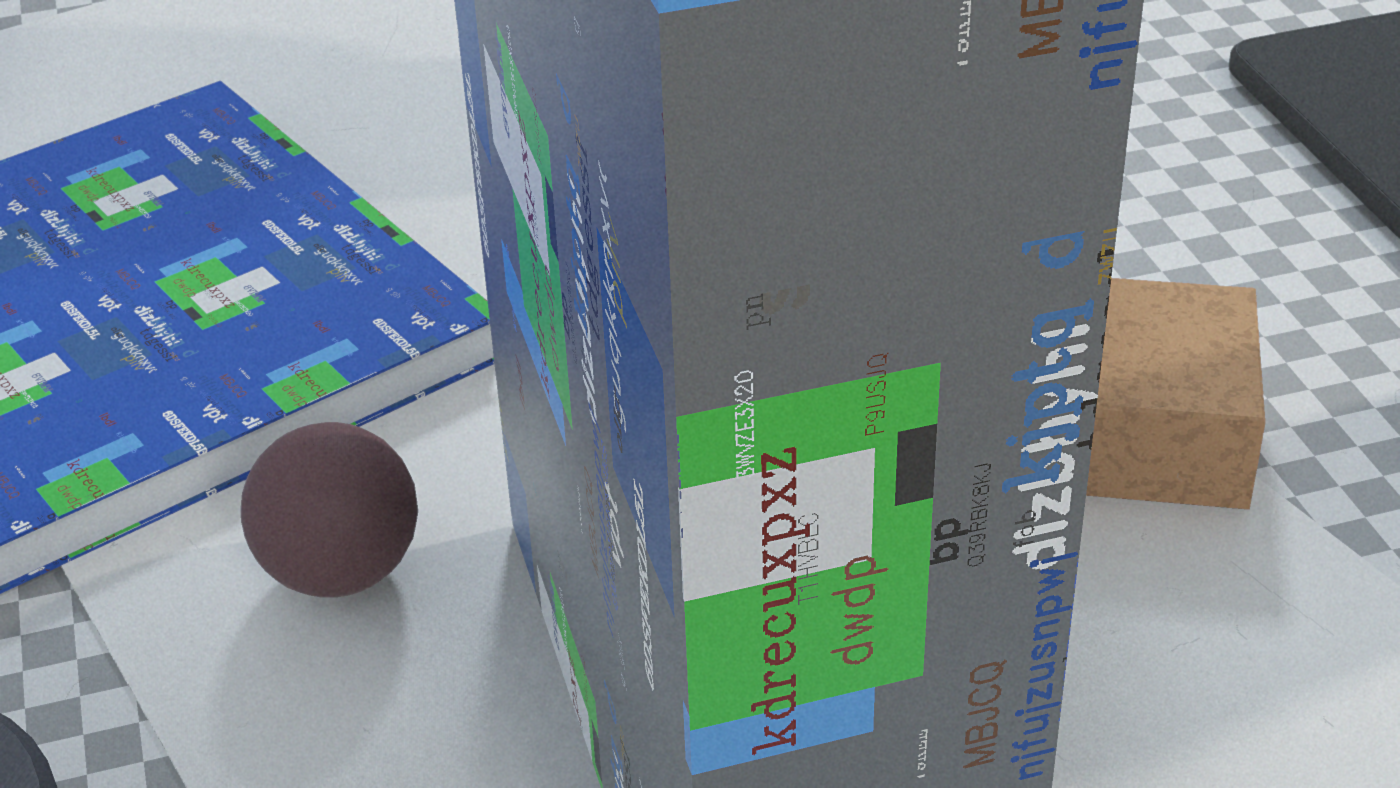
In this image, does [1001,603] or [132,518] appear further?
[132,518]

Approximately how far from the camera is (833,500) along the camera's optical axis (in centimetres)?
29.5

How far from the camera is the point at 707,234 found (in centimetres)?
26.1

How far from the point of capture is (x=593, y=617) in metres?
0.394

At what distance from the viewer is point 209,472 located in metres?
0.510

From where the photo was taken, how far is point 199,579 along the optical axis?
488 mm

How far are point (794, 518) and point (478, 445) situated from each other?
239 mm

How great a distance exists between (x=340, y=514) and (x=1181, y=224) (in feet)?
0.874

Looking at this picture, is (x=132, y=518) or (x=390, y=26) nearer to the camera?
(x=132, y=518)

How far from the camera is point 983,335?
0.285 metres

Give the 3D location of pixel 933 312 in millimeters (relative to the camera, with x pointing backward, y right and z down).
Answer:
(-280, 31, -11)

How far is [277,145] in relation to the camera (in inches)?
24.10

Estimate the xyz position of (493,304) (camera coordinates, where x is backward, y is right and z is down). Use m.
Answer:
(-0.449, -0.044, -0.019)

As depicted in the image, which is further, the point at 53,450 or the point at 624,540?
the point at 53,450

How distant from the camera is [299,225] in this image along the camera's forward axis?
0.579m

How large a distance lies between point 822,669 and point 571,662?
134 millimetres

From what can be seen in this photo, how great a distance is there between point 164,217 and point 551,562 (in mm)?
204
